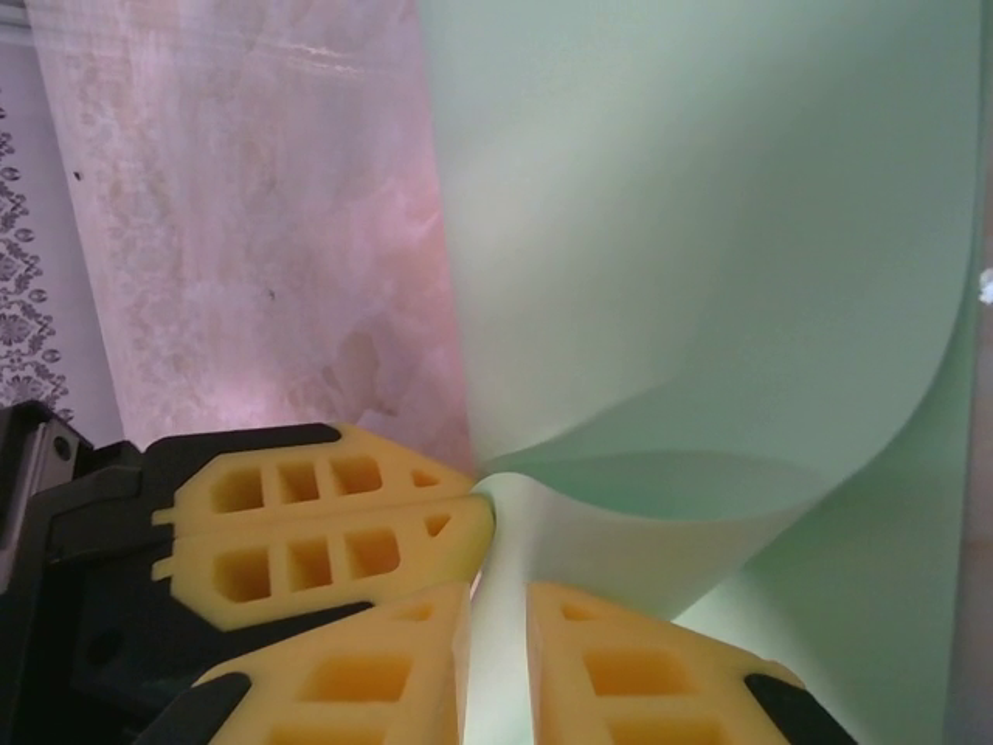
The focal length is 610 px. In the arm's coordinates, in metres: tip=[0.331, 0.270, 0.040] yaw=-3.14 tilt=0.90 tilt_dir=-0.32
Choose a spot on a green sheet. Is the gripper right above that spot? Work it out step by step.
Green sheet: pixel (708, 200)
Where the gripper would land: (616, 554)
Gap right in the picture ≈ 0.014 m
Gap up in the picture ≈ 0.061 m
Picture right, in the arm's axes = (cos(yaw), sin(yaw)) = (cos(-3.14), sin(-3.14)) = (-1.000, -0.002)
Picture up, in the arm's axes = (-sin(yaw), cos(yaw)) = (0.002, -1.000)
Move = gap right × picture right + gap up × picture up = 0.014 × (-1.000, -0.002) + 0.061 × (0.002, -1.000) = (-0.014, -0.061) m
New position = tip + move = (0.331, 0.270) + (-0.014, -0.061) = (0.317, 0.209) m
Length of the move = √((-0.014)² + (-0.061)²) = 0.063 m
Lined up (within 0.02 m)? 0.063 ≥ 0.02, so no
